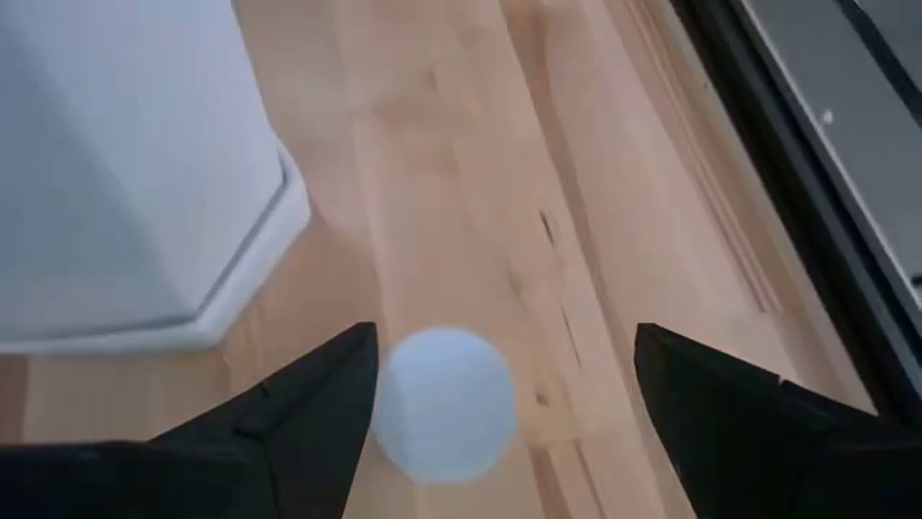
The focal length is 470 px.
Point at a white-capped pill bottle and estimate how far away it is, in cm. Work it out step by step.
Position in the image: (442, 401)
Endpoints: (443, 327), (443, 483)
Size in pixels = 483 - 327 = 156 px
True size ≈ 3.4 cm
Distance from the camera = focal length · true size / size in pixels = 470 · 3.4 / 156 = 10.2 cm
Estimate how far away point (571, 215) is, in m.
0.20
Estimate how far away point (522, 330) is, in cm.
18.2
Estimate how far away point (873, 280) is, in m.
0.18
